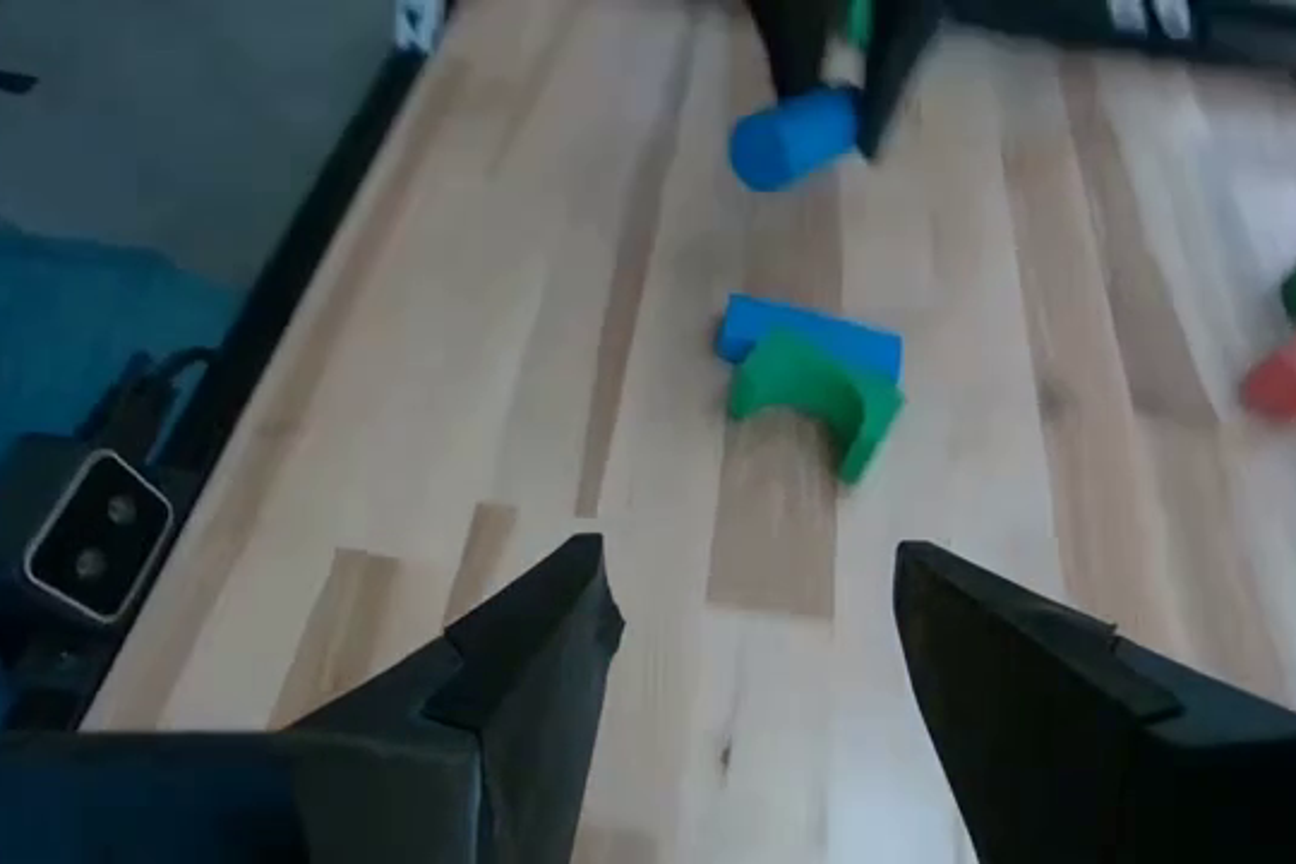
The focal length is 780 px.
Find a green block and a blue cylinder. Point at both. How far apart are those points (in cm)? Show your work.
Green block: at (788, 375), depth ~ 30.0 cm
Blue cylinder: at (795, 135), depth ~ 28.2 cm
Difference in the image plane ~ 8.6 cm
Depth difference = 30.0 - 28.2 = 1.8 cm
Total distance = sqrt(difference in the image plane**2 + depth difference**2) = sqrt(8.6**2 + 1.8**2) = 8.8 cm
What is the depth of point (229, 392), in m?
0.298
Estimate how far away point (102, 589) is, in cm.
23.2
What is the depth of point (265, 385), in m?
0.305
